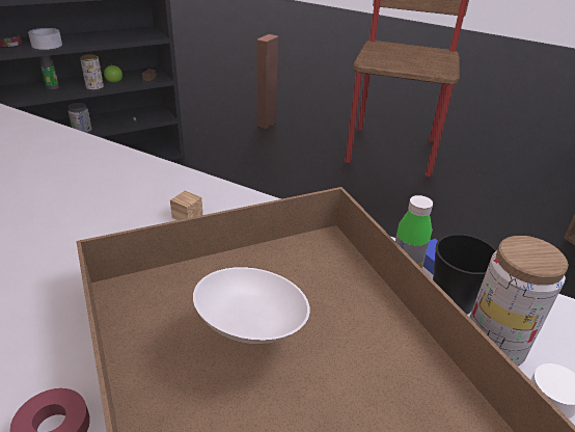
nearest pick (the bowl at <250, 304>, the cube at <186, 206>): The bowl
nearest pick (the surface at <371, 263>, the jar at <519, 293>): The jar at <519, 293>
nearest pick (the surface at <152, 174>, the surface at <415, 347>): The surface at <415, 347>
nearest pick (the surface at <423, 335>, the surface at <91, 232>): The surface at <423, 335>
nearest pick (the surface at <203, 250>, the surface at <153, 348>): The surface at <153, 348>
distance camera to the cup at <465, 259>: 68.7 cm
